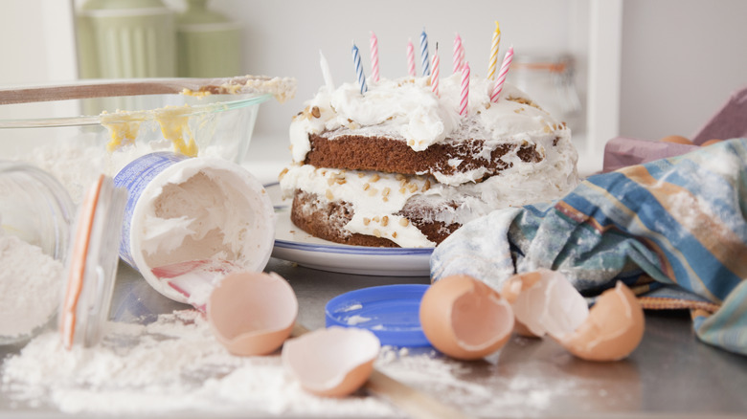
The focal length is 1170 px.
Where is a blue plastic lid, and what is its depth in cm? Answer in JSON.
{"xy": [381, 313], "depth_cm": 69.1}
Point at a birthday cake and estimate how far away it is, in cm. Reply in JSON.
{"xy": [420, 160], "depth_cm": 79.5}
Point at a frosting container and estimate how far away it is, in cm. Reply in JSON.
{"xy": [192, 223], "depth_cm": 77.0}
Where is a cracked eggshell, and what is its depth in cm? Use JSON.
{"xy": [331, 360], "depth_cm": 60.2}
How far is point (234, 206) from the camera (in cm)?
76.8
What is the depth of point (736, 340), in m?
0.62
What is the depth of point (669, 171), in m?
0.68
